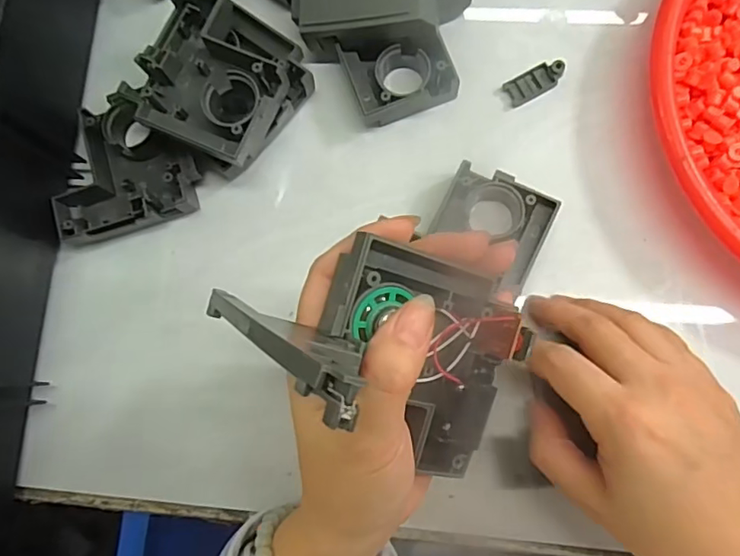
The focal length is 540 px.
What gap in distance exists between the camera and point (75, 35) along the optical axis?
0.32m

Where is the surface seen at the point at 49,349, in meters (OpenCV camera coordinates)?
(-0.184, 0.041, 0.313)

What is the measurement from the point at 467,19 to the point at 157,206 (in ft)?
0.70

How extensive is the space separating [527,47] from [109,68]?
25.6 centimetres

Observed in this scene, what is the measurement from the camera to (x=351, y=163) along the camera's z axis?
31.5cm

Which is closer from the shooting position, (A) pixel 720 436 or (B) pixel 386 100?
(A) pixel 720 436

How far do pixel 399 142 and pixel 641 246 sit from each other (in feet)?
0.48

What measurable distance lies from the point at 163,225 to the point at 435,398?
19.5 centimetres

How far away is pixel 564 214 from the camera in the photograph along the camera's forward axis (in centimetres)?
30.4

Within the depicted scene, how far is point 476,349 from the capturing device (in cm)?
21.9

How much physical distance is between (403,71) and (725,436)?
0.811 ft

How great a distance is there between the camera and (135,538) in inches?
14.76

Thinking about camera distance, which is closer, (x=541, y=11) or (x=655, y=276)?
(x=655, y=276)

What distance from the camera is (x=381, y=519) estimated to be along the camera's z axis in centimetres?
20.1

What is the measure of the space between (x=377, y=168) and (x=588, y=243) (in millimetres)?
126

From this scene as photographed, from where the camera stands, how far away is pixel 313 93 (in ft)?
1.05

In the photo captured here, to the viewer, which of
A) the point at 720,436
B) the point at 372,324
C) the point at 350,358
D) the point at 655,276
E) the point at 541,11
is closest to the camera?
the point at 350,358

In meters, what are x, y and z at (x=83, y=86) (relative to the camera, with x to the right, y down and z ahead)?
(-0.172, -0.115, 0.329)

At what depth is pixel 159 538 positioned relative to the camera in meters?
0.38

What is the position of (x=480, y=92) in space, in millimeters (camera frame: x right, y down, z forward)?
(65, -107, 315)

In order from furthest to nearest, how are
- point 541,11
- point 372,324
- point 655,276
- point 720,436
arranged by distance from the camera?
point 541,11 > point 655,276 > point 720,436 > point 372,324

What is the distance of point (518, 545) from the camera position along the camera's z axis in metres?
0.28
